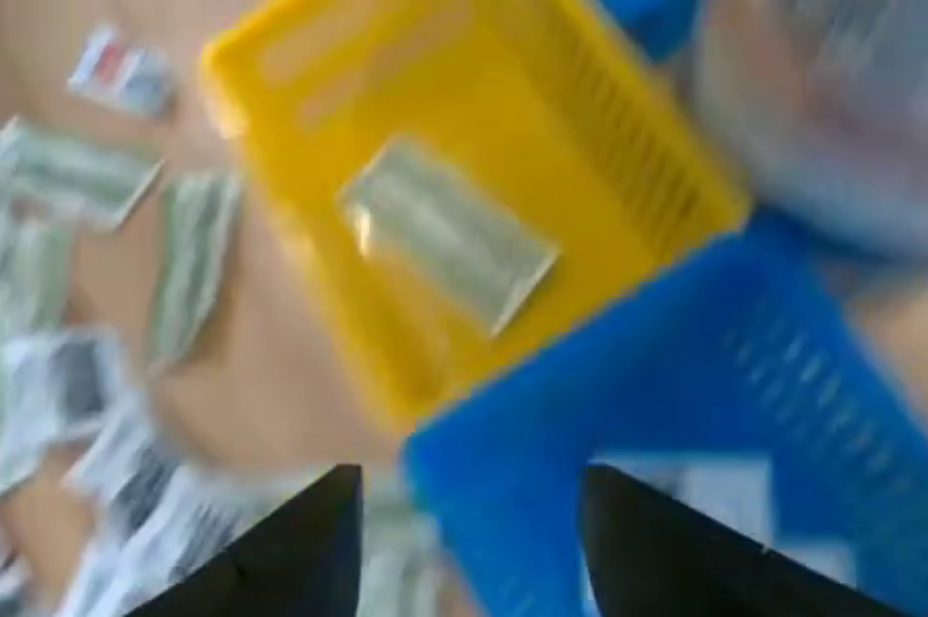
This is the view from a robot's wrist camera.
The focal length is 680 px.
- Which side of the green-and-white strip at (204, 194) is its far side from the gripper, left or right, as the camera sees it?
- Left.
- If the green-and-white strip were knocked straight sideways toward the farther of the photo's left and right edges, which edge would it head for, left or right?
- Right.
